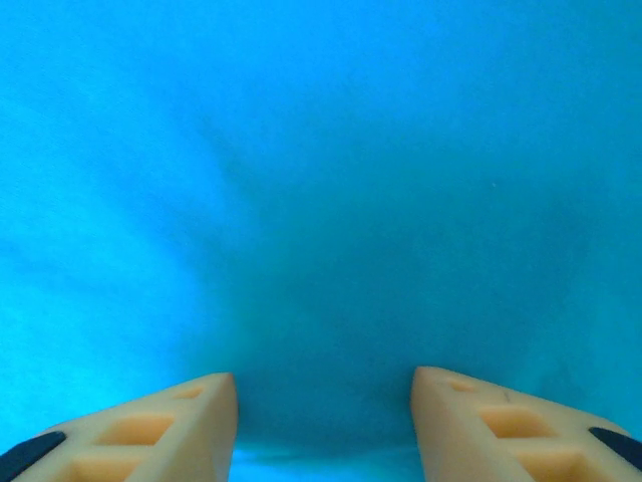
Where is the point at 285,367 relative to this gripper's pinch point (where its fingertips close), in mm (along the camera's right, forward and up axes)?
(-10, 0, 6)

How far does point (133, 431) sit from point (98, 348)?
32 mm

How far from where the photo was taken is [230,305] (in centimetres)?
9.1

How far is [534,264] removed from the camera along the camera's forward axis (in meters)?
0.083

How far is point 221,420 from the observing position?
81 mm

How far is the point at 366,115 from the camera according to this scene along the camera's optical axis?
81 millimetres

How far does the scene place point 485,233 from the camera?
0.083 metres

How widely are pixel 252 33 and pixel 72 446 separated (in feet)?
0.265

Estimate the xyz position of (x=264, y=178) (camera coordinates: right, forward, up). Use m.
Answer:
(-0.013, 0.085, 0.014)

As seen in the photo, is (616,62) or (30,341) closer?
(616,62)

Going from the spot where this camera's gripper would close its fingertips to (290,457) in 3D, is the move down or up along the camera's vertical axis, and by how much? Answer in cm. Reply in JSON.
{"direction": "down", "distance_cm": 1.9}

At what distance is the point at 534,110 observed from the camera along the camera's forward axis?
7.8 cm

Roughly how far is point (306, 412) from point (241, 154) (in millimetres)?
63

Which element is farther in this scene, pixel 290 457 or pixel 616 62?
pixel 290 457

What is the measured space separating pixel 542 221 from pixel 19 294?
12.2 centimetres

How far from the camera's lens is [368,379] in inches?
3.62

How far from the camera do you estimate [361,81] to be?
80 millimetres

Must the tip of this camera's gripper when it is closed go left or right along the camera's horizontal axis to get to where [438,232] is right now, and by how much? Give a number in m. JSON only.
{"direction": "right", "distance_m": 0.024}

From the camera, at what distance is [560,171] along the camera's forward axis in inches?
3.12

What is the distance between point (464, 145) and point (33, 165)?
0.312 ft

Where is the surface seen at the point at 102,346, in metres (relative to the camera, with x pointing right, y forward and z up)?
(-0.054, 0.095, -0.026)

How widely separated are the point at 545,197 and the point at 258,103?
0.063m

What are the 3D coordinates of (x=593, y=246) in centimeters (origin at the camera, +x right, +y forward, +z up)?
(5.6, 8.1, -0.1)

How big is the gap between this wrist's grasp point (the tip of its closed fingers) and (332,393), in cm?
0.2
